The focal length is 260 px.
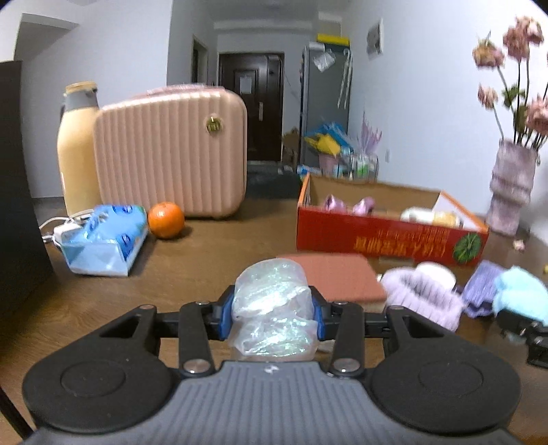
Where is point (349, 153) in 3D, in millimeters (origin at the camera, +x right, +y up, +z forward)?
(684, 677, 2161)

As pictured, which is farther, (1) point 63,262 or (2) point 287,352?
(1) point 63,262

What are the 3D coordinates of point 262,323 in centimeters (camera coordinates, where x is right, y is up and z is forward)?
(-0.5, -4.4, 11.2)

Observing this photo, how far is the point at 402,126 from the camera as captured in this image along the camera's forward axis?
57.73 inches

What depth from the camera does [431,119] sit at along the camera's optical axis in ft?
3.661

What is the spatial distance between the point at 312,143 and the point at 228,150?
2.393m

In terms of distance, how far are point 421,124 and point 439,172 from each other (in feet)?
1.145

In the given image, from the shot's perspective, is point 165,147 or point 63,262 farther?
point 165,147

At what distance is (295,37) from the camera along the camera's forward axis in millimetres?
3620

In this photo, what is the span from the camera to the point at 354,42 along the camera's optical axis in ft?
7.265

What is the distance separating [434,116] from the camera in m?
1.081

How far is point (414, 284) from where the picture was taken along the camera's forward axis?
23.3 cm

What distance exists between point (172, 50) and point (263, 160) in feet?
9.309

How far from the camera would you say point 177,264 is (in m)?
0.338

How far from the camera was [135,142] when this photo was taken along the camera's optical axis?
1.296 ft

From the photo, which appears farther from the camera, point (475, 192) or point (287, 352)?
point (475, 192)

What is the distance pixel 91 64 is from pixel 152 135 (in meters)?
2.973

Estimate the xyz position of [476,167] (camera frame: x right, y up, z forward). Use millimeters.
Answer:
(851, 255, 795)

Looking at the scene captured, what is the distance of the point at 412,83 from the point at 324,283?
1.627 m

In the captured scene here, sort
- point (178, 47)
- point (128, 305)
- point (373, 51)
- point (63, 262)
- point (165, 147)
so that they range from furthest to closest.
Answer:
point (178, 47), point (373, 51), point (165, 147), point (63, 262), point (128, 305)

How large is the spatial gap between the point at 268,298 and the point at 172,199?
1.253 feet

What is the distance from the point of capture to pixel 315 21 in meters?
2.916

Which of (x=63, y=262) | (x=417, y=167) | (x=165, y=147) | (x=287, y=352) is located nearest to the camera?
(x=287, y=352)
